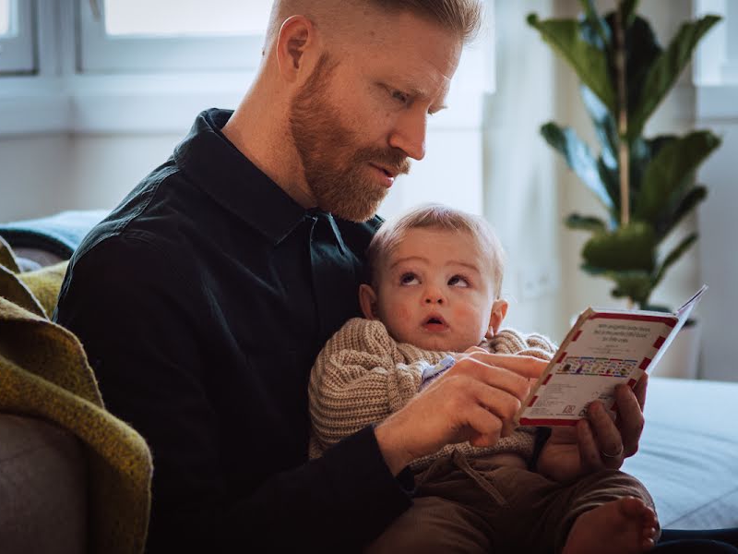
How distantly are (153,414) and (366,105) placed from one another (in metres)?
0.58

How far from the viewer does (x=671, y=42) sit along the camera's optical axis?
3.27 m

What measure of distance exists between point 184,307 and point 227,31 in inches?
92.4

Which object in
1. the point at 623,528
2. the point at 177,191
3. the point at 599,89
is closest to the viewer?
the point at 623,528

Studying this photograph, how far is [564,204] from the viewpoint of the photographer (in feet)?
13.0

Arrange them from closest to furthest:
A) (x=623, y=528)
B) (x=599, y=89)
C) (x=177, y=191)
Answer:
1. (x=623, y=528)
2. (x=177, y=191)
3. (x=599, y=89)

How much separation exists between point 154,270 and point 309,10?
51cm

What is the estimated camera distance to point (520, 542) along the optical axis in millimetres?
1387

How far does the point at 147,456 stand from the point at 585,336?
490 millimetres

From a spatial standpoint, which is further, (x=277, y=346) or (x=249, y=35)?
(x=249, y=35)

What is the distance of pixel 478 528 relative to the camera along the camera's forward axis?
1.36 metres

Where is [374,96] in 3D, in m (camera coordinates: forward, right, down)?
(1.54, 0.01, -0.27)

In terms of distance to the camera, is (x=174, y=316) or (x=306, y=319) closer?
(x=174, y=316)

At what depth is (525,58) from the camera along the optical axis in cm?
363

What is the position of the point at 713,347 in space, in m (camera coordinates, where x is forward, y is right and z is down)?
(3.66, 1.21, 0.25)

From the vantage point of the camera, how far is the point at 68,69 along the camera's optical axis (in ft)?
11.1

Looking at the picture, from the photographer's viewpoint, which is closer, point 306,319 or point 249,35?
point 306,319

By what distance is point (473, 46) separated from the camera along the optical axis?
169 centimetres

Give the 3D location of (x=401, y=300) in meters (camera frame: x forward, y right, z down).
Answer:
(1.60, 0.05, 0.04)

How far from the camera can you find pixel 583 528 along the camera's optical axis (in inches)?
48.0

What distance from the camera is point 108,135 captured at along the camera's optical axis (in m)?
3.39

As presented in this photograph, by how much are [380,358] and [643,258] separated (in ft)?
6.65

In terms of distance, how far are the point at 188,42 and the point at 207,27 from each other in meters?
0.09
